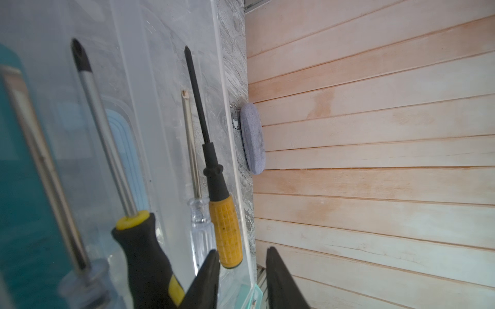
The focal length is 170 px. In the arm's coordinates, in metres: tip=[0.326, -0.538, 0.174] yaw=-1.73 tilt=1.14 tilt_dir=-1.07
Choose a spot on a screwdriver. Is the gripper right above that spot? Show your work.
Screwdriver: at (222, 208)
Going straight down, the gripper lands at: (102, 226)
Error right in the picture ~ 0.026 m
Error up in the picture ~ 0.019 m
Picture right, in the arm's axes = (cos(yaw), sin(yaw)) = (cos(-1.73), sin(-1.73)) = (-0.159, -0.987)
Picture up, in the arm's axes = (-sin(yaw), cos(yaw)) = (0.987, -0.159)
Move = error right * picture right + error up * picture up = 0.026 * (-0.159, -0.987) + 0.019 * (0.987, -0.159) = (0.015, -0.029) m
New position = tip + move = (0.326, -0.538) + (0.015, -0.029) = (0.341, -0.567) m
Distance to move = sqrt(0.015**2 + (-0.029)**2) = 0.033 m
Lined up (within 0.02 m)? 0.033 >= 0.02, so no
